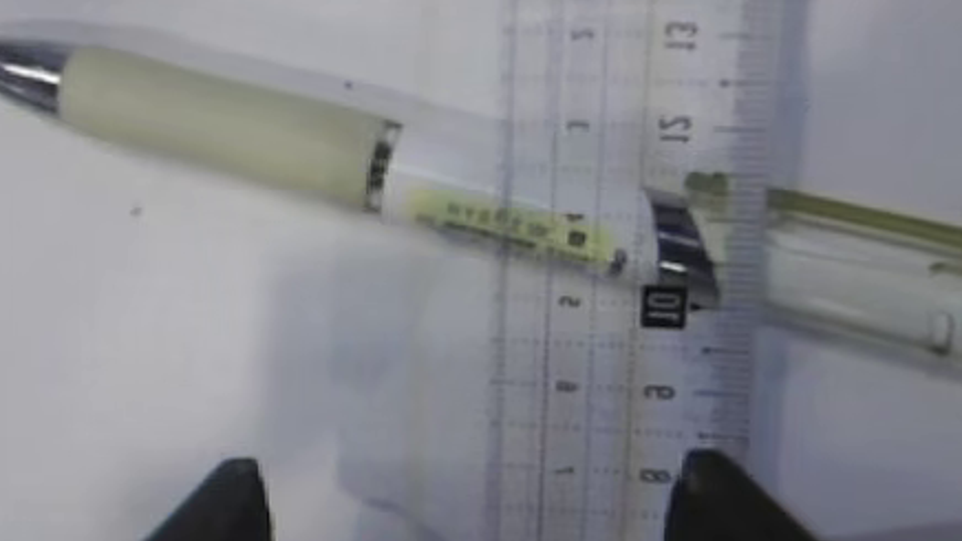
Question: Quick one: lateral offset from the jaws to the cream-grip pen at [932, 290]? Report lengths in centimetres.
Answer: 5.4 cm right, roughly.

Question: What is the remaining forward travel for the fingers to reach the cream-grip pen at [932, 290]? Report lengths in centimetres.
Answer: Roughly 1.1 cm.

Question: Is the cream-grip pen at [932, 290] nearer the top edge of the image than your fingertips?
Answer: Yes.

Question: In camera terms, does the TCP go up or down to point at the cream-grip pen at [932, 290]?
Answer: Move up in the image.

